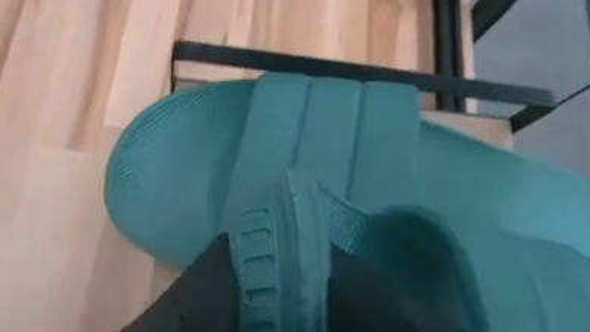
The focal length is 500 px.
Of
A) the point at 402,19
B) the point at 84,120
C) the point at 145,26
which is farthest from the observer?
the point at 402,19

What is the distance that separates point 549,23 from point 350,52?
1.562 m

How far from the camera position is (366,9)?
1.644ft

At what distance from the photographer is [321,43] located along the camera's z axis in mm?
475

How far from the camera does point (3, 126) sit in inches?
14.68

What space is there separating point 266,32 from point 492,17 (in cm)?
26.0

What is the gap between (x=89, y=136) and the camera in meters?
0.388

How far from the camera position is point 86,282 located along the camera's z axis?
34.9 centimetres

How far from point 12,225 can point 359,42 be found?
0.347 metres

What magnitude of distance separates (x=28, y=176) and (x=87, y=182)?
0.047 metres

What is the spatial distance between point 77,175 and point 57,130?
0.043 metres

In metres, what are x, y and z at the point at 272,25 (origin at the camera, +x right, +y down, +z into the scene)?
(-0.022, -0.133, 0.469)

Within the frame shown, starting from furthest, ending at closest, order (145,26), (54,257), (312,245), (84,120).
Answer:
(145,26), (84,120), (54,257), (312,245)

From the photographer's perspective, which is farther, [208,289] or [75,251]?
[75,251]

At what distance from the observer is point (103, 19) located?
42.8 cm

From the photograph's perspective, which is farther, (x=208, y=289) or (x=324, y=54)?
(x=324, y=54)

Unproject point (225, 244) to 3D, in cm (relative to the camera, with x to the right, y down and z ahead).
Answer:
(-1.4, 1.5, 9.6)

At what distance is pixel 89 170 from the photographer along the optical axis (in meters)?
0.378

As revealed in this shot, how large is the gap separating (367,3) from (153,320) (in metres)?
0.485

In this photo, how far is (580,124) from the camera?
1624mm

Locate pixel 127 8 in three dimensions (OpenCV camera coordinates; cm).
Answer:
(-15.4, -14.5, 43.8)

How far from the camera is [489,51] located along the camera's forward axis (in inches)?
65.87

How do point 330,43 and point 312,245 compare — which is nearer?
point 312,245
